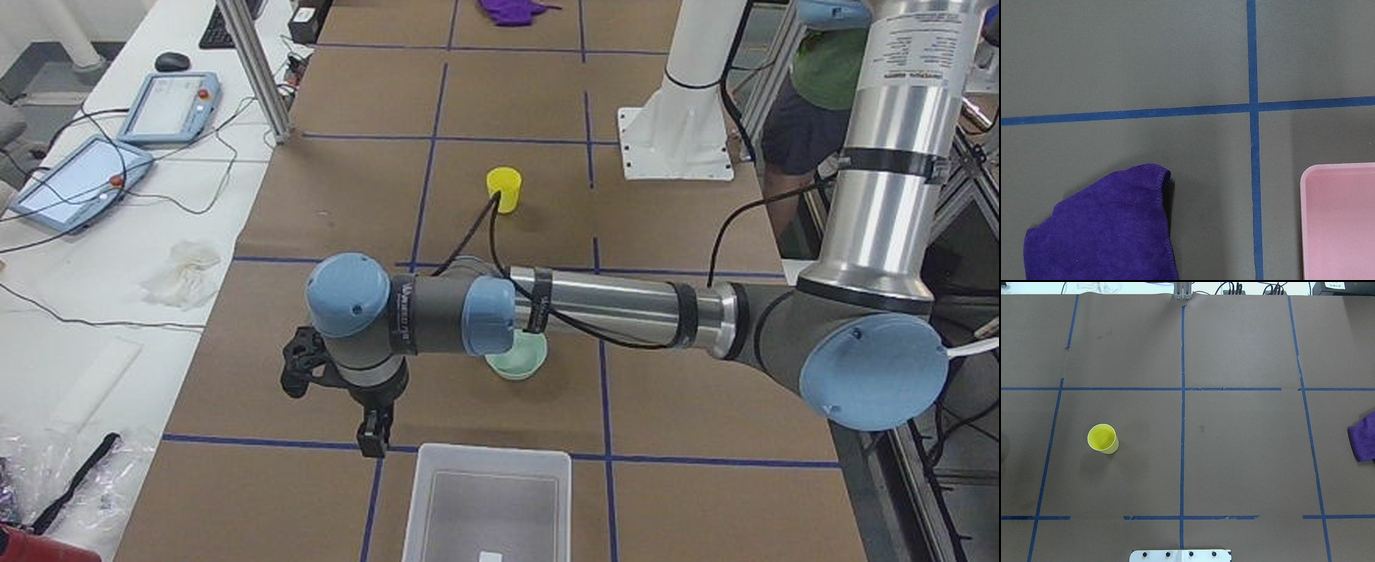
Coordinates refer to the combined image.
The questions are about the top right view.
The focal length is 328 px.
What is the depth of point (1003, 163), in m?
0.417
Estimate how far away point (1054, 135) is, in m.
0.408
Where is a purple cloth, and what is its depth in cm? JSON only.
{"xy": [1100, 262], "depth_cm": 39.3}
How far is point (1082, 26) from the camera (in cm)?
40.2
